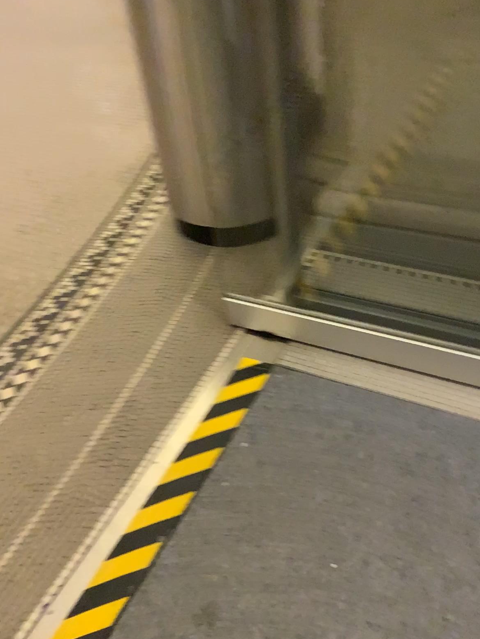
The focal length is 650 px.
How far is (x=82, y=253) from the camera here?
251 centimetres

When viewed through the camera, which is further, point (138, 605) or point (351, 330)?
point (351, 330)

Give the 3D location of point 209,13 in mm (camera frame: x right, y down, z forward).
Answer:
(-89, -894, 1882)

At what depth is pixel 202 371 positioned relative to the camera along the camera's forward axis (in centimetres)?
194

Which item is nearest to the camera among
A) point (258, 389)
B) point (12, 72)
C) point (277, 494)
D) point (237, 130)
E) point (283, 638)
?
point (283, 638)

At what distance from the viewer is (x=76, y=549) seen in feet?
5.01

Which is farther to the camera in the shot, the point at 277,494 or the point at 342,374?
the point at 342,374

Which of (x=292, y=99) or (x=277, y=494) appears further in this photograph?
(x=292, y=99)

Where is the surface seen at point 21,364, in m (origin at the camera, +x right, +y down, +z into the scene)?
(-0.68, 0.14, 2.04)

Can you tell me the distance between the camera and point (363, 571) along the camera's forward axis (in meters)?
1.42

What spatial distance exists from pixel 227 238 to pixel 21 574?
139 centimetres

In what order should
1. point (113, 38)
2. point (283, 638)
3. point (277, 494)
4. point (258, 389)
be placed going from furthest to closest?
point (113, 38), point (258, 389), point (277, 494), point (283, 638)

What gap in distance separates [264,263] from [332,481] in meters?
0.97

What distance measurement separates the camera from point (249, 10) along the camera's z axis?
6.17 ft

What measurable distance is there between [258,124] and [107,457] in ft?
3.75

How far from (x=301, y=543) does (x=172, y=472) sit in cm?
38

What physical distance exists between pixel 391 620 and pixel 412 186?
52.7 inches

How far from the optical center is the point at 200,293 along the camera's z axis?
7.33ft

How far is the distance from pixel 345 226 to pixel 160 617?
146cm

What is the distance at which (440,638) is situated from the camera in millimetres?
1296

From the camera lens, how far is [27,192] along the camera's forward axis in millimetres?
2965

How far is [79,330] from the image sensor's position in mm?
2141

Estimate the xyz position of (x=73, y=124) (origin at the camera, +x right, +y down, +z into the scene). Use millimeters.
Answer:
(-906, -1063, 3531)
